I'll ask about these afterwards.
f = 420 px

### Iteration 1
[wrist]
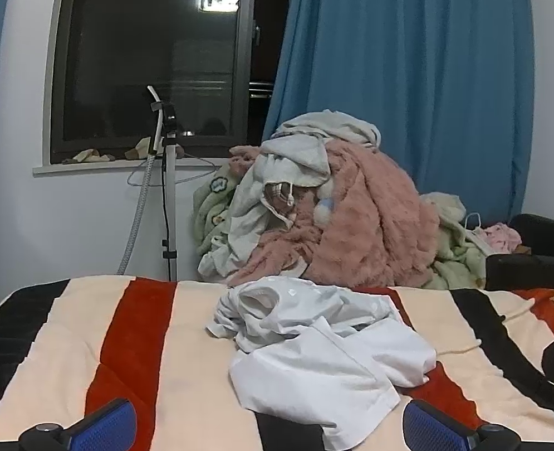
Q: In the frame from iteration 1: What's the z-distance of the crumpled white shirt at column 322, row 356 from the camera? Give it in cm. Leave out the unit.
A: 44

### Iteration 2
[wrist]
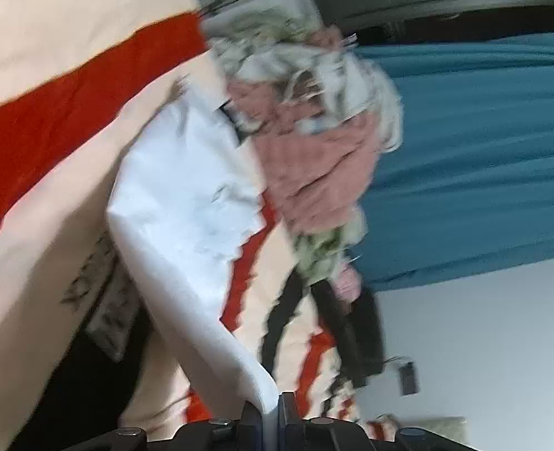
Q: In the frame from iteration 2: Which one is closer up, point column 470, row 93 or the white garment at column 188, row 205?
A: white garment at column 188, row 205
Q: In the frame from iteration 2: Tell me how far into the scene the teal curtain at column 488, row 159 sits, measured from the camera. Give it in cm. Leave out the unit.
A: 191
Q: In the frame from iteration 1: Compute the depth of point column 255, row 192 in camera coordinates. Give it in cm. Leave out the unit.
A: 134
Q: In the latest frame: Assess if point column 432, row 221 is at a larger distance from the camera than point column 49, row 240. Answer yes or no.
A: yes
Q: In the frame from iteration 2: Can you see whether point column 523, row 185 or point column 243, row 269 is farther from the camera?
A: point column 523, row 185
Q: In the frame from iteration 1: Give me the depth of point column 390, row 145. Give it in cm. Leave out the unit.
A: 183
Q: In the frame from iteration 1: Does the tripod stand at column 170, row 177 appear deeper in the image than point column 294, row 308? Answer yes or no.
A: yes
